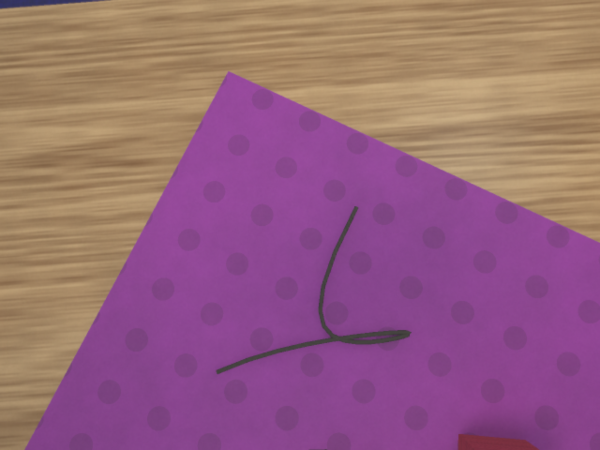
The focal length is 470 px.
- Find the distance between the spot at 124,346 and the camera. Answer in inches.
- 15.1 inches from the camera.
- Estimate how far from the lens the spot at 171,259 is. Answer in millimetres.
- Close to 392 millimetres.
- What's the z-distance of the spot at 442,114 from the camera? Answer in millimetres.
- It's about 407 millimetres away.
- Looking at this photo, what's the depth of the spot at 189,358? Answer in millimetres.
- Depth: 380 millimetres.
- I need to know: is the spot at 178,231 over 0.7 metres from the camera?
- No.
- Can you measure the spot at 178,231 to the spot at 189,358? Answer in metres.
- Approximately 0.105 metres.
